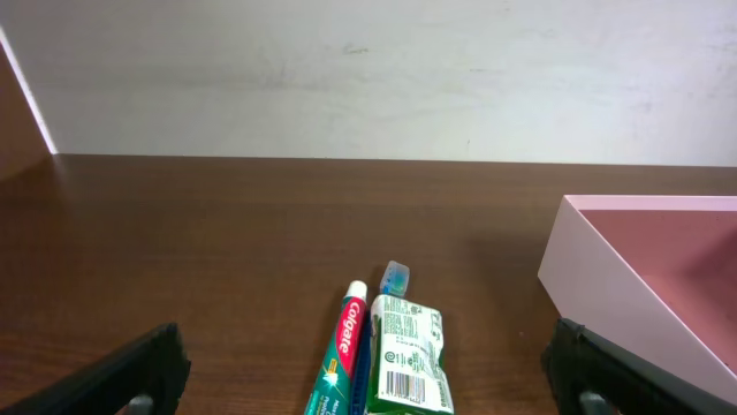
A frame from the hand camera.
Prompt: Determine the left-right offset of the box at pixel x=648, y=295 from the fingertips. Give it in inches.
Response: 6.8 to the right

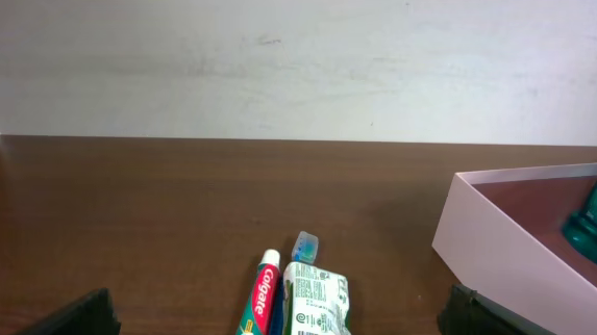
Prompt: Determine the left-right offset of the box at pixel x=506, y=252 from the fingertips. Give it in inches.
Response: 6.8 to the right

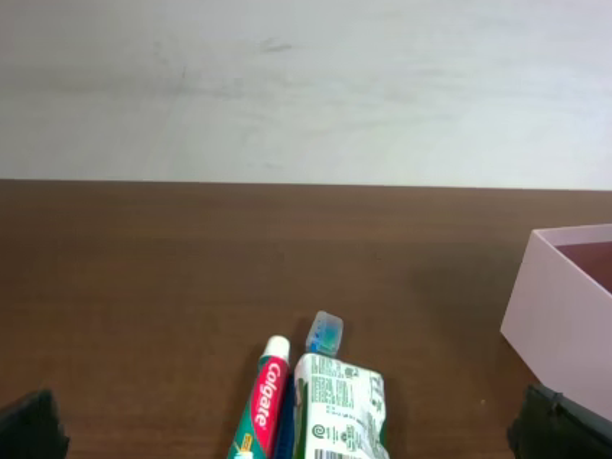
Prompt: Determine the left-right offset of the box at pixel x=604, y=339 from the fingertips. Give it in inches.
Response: 6.8 to the right

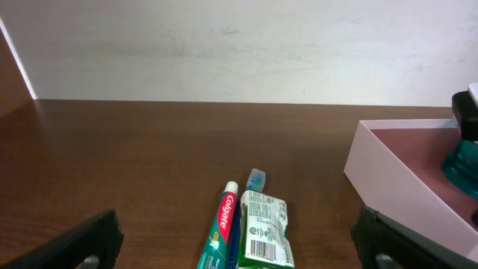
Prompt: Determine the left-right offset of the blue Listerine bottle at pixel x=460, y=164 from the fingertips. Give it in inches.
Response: 12.6 to the right

